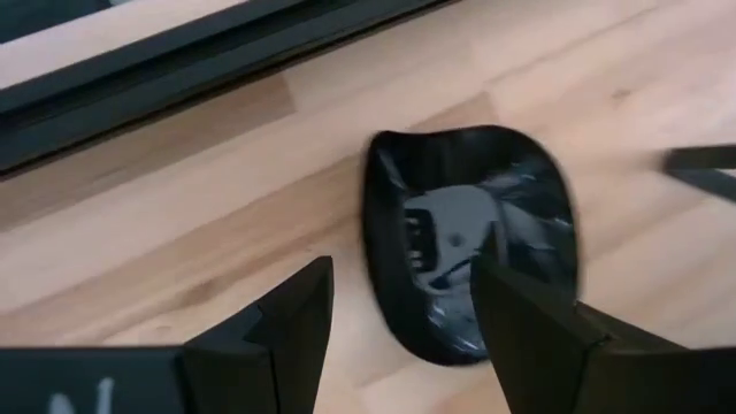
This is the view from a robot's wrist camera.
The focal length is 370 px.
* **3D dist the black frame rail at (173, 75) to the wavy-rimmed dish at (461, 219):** 109 mm
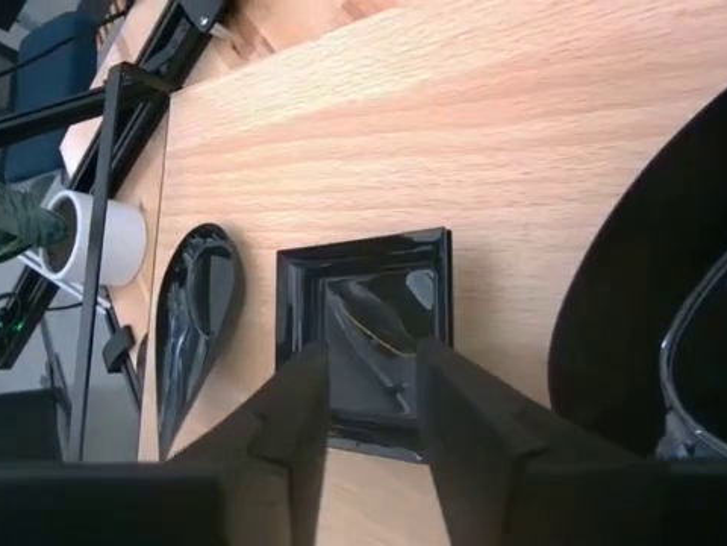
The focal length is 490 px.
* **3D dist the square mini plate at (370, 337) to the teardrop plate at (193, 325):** 86 mm
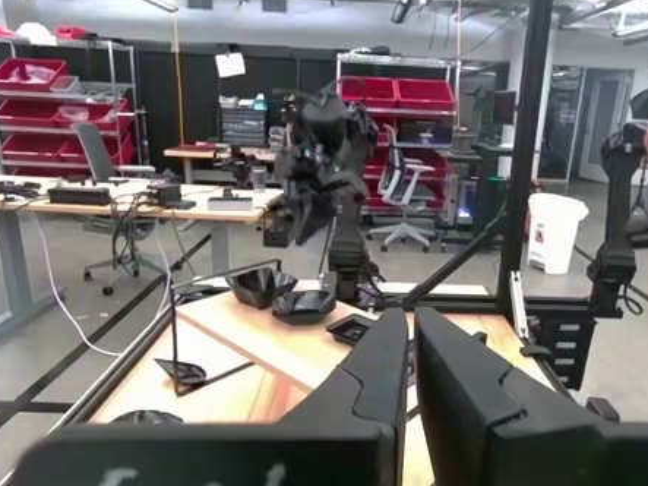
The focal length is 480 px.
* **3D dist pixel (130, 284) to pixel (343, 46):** 3218 mm
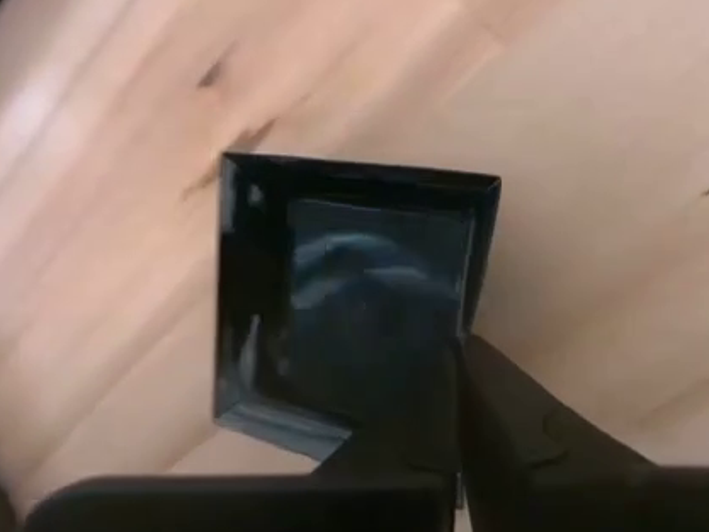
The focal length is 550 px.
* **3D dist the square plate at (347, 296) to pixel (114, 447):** 103 mm
